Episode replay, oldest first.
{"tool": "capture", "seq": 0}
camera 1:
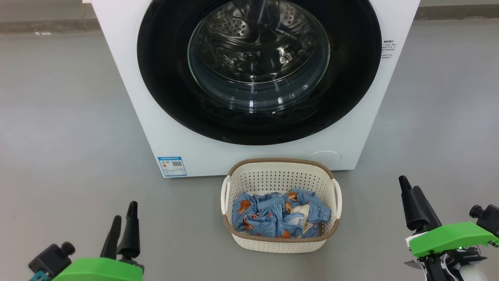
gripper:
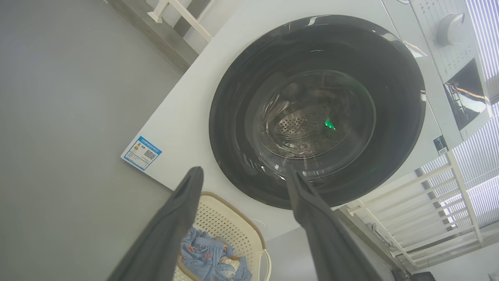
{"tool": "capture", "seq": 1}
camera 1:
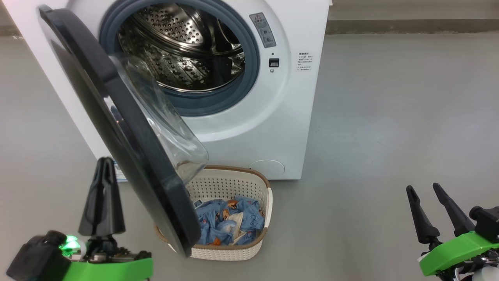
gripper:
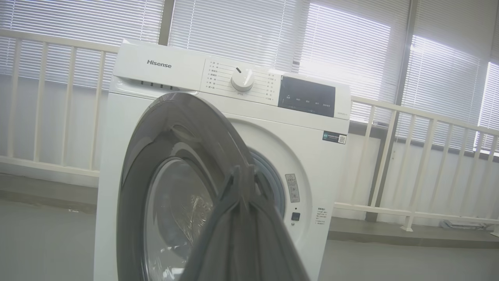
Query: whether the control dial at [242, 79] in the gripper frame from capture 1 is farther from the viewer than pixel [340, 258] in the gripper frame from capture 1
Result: no
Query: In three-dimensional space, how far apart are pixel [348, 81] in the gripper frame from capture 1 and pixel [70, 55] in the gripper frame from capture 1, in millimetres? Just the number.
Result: 2014
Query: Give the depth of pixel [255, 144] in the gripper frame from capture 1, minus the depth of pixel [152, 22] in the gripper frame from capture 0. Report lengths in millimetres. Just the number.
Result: -591
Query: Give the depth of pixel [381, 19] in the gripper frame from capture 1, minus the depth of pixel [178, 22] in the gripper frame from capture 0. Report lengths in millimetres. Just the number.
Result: 315
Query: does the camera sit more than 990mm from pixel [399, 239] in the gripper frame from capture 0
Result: yes
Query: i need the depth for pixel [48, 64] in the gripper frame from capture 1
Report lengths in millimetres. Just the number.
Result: 1213
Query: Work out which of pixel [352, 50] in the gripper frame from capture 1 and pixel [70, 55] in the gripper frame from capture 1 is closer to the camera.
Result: pixel [70, 55] in the gripper frame from capture 1
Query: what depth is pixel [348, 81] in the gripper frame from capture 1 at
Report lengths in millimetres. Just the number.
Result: 1515
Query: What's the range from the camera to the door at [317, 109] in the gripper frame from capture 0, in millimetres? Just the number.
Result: 483
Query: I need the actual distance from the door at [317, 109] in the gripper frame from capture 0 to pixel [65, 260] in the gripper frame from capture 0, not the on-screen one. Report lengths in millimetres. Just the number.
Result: 637
